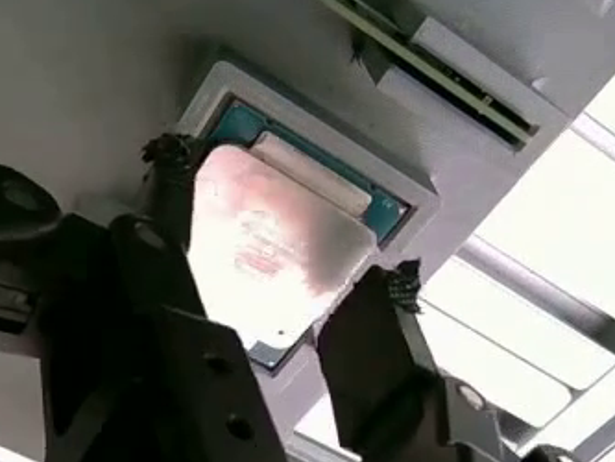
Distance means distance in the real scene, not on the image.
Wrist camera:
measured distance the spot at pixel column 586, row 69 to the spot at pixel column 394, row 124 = 4 centimeters
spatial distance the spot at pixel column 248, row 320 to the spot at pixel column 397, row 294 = 4 centimeters
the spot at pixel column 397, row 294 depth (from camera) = 15 centimeters
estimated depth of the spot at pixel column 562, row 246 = 19 centimeters
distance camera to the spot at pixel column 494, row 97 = 14 centimeters
